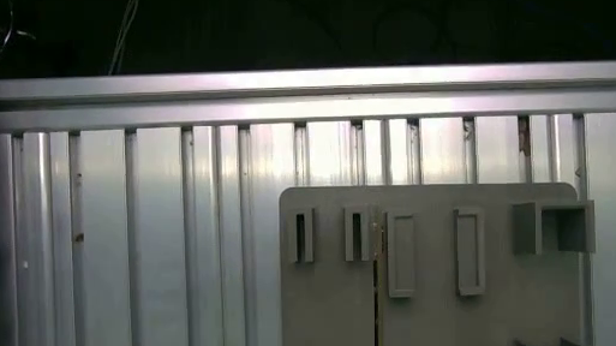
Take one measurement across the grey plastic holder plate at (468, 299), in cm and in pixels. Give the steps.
True size ≈ 20.7 cm
Edge pixels: (283, 322), (581, 318)
Size in the image = √((581 − 283)² + (322 − 318)²) = 298 px
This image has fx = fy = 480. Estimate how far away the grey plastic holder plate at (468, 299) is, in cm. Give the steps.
Depth = focal length × true size ÷ size in the image = 480 × 20.7 ÷ 298 = 33.3 cm
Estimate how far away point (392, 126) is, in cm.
33.7
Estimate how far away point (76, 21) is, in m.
1.16
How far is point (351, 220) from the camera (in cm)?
30.8
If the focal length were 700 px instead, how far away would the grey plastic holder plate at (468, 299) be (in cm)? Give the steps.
Depth = focal length × true size ÷ size in the image = 700 × 20.7 ÷ 298 = 48.6 cm
